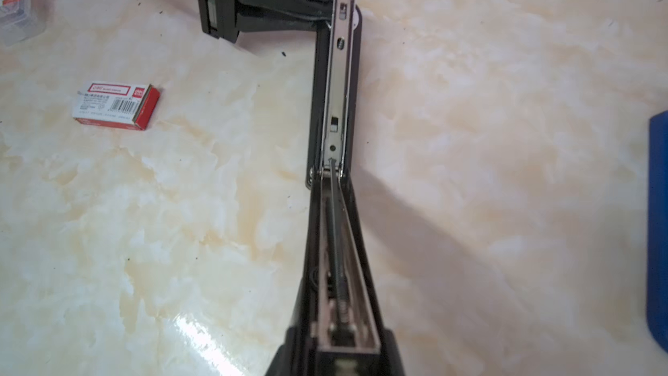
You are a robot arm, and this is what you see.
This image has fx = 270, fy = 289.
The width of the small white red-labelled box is 4.1 cm.
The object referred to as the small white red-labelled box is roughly 7.3 cm long.
